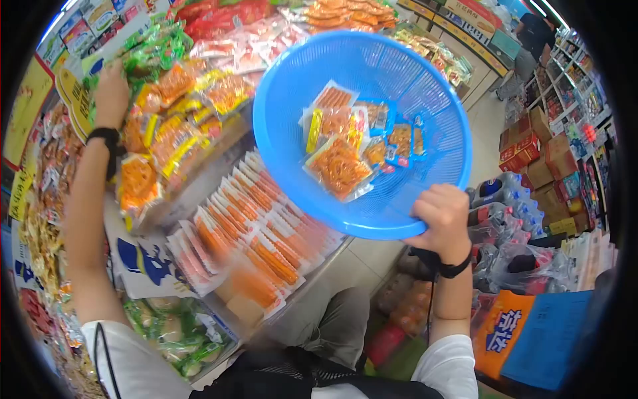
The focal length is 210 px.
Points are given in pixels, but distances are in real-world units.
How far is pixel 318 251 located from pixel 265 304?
138mm

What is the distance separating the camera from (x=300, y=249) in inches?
12.64

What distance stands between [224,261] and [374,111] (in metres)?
0.39

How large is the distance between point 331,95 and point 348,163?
145 millimetres

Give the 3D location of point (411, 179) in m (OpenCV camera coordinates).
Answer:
(0.186, -0.034, 0.352)

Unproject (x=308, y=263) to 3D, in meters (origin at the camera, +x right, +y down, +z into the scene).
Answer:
(-0.005, 0.105, 0.317)

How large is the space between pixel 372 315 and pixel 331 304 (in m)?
0.44

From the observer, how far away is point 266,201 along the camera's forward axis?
33.8 cm

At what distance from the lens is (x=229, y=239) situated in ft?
1.07

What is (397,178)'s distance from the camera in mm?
347

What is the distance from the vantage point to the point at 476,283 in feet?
1.61

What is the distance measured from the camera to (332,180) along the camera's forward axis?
0.33 metres

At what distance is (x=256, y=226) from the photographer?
32.8 cm

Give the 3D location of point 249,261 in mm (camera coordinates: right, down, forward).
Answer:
(-105, 107, 319)

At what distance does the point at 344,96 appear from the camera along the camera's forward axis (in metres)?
0.35

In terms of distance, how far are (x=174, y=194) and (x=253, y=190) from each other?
144mm

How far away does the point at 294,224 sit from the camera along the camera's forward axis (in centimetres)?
33.0
